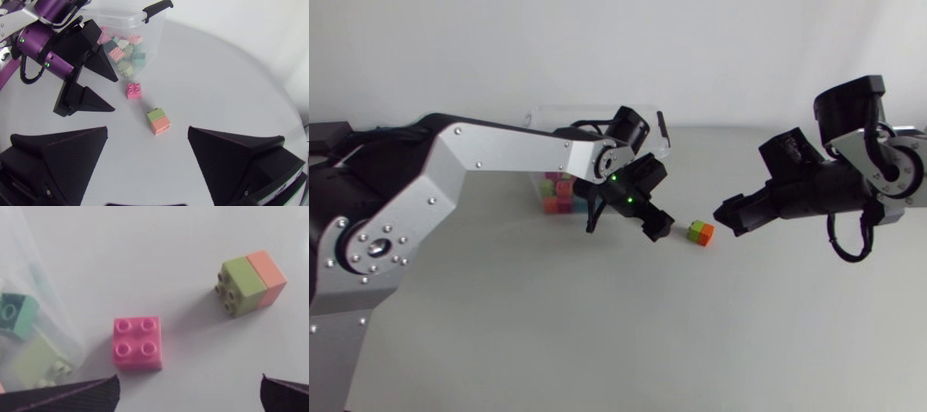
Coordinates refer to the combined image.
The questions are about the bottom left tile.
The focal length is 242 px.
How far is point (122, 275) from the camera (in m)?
0.19
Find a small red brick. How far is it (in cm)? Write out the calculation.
Location: (138, 342)
Edges: (112, 344), (161, 344)
Size in pixels = 161 - 112 = 49 px
Actual size ≈ 3.1 cm
Distance = focal length * actual size / size in pixels = 242 * 3.1 / 49 = 15.3 cm
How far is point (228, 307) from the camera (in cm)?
17.9
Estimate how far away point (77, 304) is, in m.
0.18
